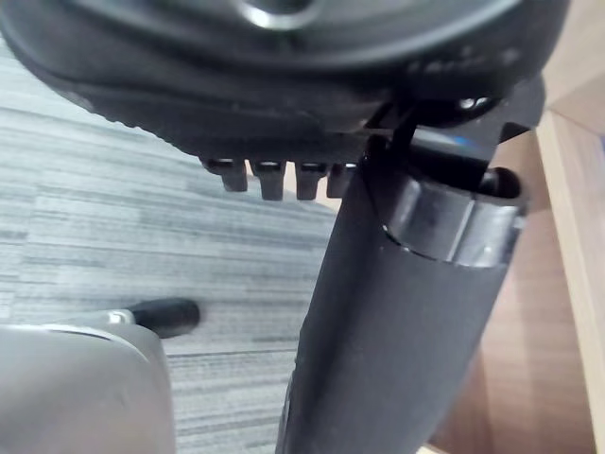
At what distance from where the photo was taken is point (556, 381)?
57.0cm

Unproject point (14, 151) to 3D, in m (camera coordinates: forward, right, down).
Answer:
(0.486, -0.522, -0.158)

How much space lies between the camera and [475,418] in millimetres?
675

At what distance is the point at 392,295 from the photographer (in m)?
0.05

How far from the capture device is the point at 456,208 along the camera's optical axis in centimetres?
4.0

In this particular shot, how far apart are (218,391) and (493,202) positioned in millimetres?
609

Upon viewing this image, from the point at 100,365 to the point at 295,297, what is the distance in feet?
1.66

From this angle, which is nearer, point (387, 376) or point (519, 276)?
point (387, 376)

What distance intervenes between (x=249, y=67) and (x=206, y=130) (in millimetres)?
26

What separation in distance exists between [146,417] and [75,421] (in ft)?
0.18

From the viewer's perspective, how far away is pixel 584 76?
0.922 ft

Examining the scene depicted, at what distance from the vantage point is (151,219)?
55.3cm

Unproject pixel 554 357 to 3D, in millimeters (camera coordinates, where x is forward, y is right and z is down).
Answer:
(577, 495, 238)

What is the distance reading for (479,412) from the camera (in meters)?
0.69

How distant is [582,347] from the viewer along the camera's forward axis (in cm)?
28.1

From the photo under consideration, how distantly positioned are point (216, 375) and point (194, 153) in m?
0.56

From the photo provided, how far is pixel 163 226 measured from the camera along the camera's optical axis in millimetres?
558

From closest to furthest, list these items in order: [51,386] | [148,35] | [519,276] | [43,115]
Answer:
[148,35] < [51,386] < [43,115] < [519,276]

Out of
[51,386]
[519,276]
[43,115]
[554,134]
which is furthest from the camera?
[519,276]

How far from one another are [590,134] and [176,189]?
0.68 metres

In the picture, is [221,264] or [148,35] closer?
[148,35]

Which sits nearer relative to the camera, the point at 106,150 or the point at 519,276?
the point at 106,150

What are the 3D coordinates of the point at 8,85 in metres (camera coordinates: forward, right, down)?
(0.501, -0.560, -0.287)
